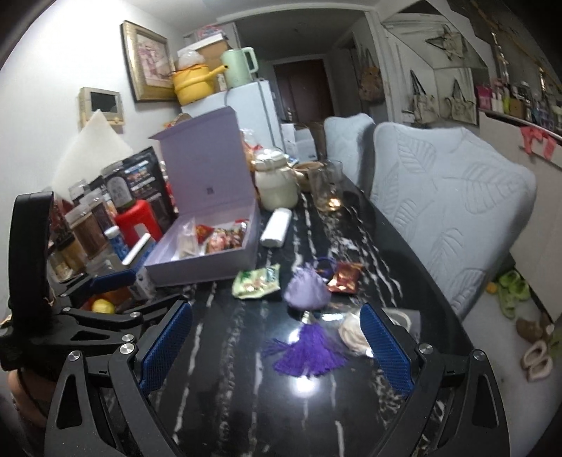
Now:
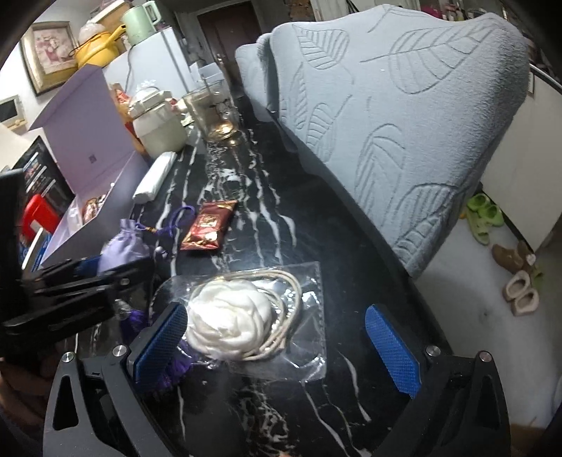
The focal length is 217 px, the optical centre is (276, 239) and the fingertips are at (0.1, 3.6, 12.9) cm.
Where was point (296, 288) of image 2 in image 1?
[408, 320]
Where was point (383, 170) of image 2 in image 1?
[448, 257]
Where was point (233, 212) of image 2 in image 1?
[360, 272]
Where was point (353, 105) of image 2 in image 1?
[433, 209]
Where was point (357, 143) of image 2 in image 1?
[432, 236]
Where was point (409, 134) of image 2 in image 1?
[466, 238]
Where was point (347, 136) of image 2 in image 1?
[425, 229]
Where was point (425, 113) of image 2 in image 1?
[477, 228]
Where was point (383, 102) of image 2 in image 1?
[454, 213]
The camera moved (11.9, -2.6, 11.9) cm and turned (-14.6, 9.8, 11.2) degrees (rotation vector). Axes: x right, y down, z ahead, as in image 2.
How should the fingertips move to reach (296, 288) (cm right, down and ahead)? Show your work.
Same point in image 1: (408, 320)
Lens distortion: too large to triangulate
Depth by eye ≈ 14.6 cm
Right of the camera = (x - centre x) * depth / focal length = (296 - 276) * 14.6 / 217 = 1.3 cm
Down from the camera = (y - centre y) * depth / focal length = (288 - 239) * 14.6 / 217 = 3.3 cm
Offset = (right, down, depth) - fingertips = (1.3, 3.3, 14.6) - (0.1, 3.6, 12.9) = (1.2, -0.3, 1.7) cm
Between the fingers? no
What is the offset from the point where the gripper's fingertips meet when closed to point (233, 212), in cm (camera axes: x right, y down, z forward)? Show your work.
Same point in image 1: (360, 272)
Lens distortion: too large to triangulate
Depth by eye ≈ 22.2 cm
Right of the camera ≈ -4.6 cm
Down from the camera ≈ -2.9 cm
Offset = (right, down, depth) - fingertips = (-4.6, -2.9, 22.2) - (0.1, 3.6, 12.9) = (-4.7, -6.5, 9.3) cm
Between the fingers? no
